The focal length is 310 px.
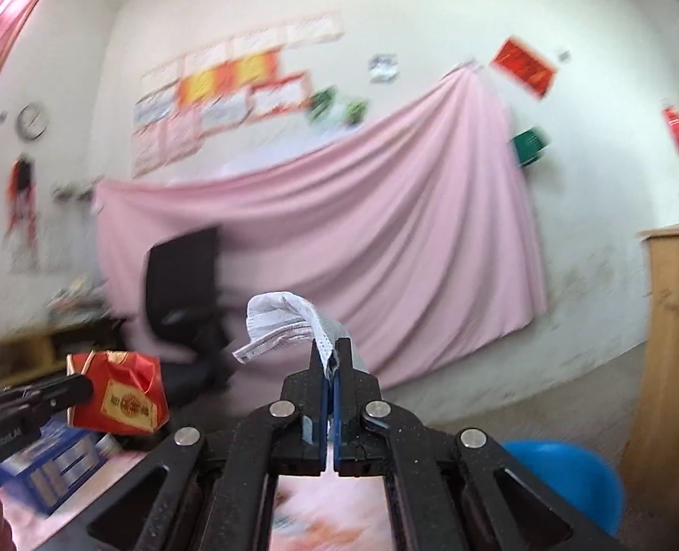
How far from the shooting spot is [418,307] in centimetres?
105.0

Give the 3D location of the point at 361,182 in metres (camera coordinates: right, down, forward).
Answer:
(0.080, -0.338, 1.077)

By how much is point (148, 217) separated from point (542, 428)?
5.956ft

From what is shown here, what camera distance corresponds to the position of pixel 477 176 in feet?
3.39

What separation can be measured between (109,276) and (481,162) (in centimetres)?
161.6

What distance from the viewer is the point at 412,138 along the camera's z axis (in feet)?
3.51

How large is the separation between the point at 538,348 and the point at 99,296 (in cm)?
197.3

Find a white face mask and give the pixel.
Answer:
[286, 320]

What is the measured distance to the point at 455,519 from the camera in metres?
0.04

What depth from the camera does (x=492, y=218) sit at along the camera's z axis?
3.382 feet

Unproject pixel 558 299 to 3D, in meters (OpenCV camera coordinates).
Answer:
(0.959, 0.106, 1.080)

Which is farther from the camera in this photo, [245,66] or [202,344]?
[245,66]

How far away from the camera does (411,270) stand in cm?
107.7

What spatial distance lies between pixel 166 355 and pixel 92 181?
94.8 centimetres

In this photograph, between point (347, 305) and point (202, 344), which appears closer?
point (202, 344)

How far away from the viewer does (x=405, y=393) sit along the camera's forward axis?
44.63 inches

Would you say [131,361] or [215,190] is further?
[215,190]

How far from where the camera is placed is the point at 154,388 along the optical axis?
15.1 cm
